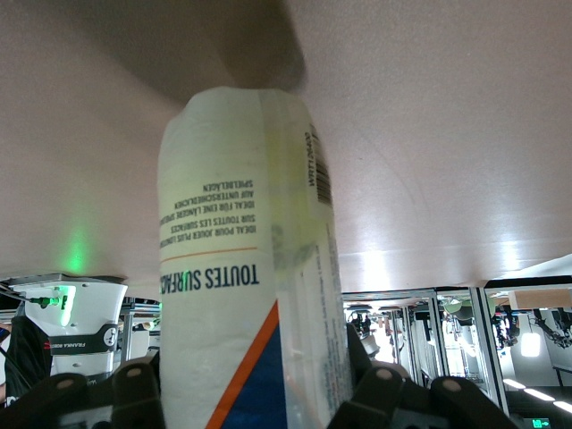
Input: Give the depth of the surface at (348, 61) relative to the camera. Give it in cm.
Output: 15.2 centimetres
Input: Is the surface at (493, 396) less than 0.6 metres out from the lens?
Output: No
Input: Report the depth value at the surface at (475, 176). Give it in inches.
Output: 11.1 inches
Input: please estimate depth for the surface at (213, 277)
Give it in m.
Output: 0.111 metres
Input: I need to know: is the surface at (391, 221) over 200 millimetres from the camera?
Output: Yes
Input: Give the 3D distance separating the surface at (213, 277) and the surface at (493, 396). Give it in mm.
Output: 1423 millimetres
